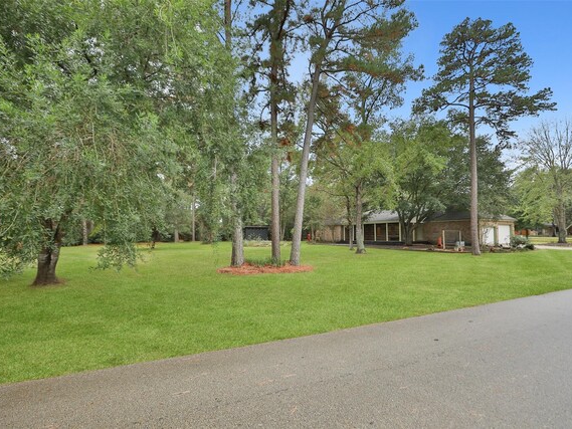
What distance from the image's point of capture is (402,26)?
1246 centimetres

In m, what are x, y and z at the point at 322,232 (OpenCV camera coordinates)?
(4.79, 2.42, 43.72)

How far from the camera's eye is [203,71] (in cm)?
540

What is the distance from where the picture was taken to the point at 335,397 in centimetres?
288

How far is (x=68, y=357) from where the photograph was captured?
152 inches

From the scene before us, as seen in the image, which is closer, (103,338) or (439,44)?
(103,338)

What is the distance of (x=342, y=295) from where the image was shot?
7.62 meters

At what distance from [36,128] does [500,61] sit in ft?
72.7

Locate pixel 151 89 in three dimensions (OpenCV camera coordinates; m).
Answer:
(-2.16, -1.99, 5.20)

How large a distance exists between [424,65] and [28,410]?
17.1 m

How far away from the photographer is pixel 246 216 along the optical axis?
783cm

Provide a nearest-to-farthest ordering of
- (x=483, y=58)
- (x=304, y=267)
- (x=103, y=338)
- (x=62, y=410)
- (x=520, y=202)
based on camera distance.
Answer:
(x=62, y=410) → (x=103, y=338) → (x=304, y=267) → (x=483, y=58) → (x=520, y=202)

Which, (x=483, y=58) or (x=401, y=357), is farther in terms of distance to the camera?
(x=483, y=58)

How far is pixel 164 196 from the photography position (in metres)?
4.41

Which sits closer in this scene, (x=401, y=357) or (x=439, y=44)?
(x=401, y=357)

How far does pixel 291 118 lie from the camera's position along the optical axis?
593 inches

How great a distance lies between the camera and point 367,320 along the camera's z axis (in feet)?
17.9

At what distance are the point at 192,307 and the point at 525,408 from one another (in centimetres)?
539

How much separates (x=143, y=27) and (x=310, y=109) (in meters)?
10.4

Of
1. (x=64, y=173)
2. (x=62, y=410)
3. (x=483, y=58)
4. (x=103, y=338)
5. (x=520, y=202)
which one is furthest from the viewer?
(x=520, y=202)

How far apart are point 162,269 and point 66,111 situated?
35.1 ft

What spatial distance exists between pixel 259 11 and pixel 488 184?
2051 centimetres

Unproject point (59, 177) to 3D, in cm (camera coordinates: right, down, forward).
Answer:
(-238, -39, 340)
